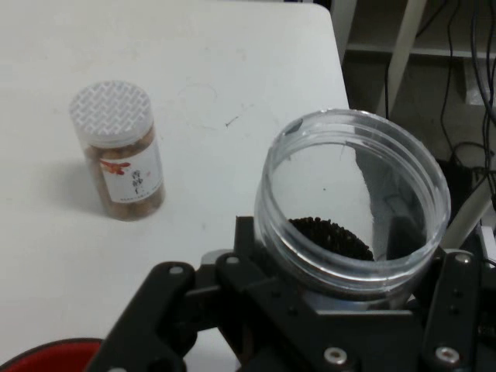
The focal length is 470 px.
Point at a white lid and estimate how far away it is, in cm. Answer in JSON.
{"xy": [111, 111], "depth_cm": 37.8}
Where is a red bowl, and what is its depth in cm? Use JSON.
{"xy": [66, 356], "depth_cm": 31.8}
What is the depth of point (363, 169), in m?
0.194
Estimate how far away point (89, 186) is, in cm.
47.9
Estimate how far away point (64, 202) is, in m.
0.465
